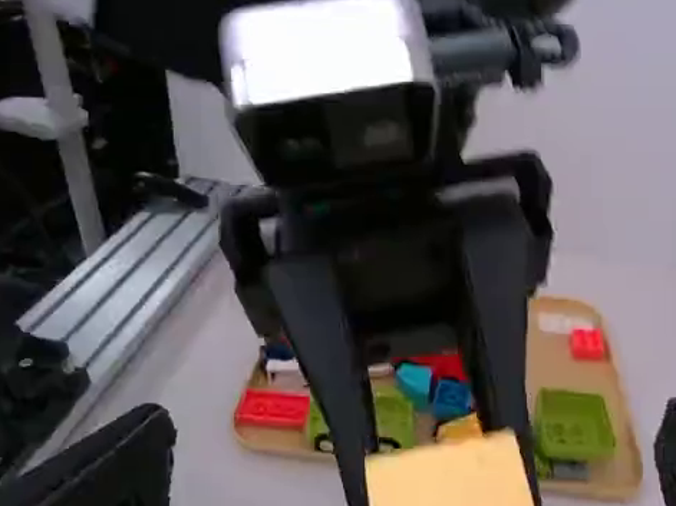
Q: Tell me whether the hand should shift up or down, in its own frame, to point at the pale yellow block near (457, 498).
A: down
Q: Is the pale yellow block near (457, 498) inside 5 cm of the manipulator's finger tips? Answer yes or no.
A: yes
